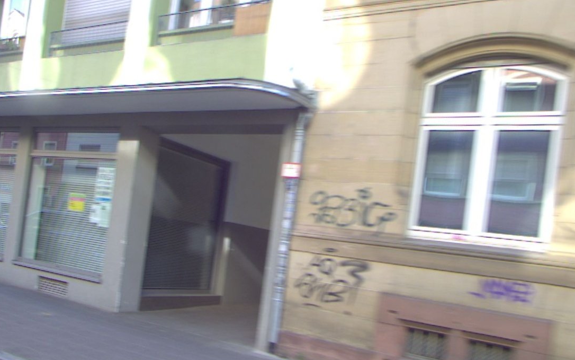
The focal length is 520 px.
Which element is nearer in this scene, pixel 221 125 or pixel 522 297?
pixel 522 297

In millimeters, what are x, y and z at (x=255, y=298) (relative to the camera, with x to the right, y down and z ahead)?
(-769, 2695, 12199)

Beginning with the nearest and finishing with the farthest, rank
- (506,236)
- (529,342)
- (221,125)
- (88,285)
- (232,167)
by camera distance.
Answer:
1. (529,342)
2. (506,236)
3. (221,125)
4. (88,285)
5. (232,167)

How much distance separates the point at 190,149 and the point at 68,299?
3541 mm

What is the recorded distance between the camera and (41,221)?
34.2 ft

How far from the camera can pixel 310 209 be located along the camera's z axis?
7.13m

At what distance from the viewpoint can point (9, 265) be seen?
32.8ft

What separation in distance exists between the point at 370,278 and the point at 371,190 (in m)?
1.08

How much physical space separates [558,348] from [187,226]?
1128 centimetres

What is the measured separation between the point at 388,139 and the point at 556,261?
237cm

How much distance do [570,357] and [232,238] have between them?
725 centimetres

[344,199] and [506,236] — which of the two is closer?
[506,236]

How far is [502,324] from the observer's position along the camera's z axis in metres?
5.68

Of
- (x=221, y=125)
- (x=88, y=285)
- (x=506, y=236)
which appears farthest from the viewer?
(x=88, y=285)

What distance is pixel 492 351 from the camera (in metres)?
5.83

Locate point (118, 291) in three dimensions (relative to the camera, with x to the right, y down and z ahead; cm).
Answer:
(-285, 178, 851)

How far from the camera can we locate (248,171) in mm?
11733

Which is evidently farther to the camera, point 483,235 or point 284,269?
point 284,269

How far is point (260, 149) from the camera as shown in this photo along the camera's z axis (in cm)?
1218

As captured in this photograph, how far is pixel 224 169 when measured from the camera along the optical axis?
1148cm

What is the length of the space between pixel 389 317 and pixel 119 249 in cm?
474

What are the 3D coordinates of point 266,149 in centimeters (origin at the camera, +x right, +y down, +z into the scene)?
(-50, -67, 1241)

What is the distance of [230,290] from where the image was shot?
11.3 meters
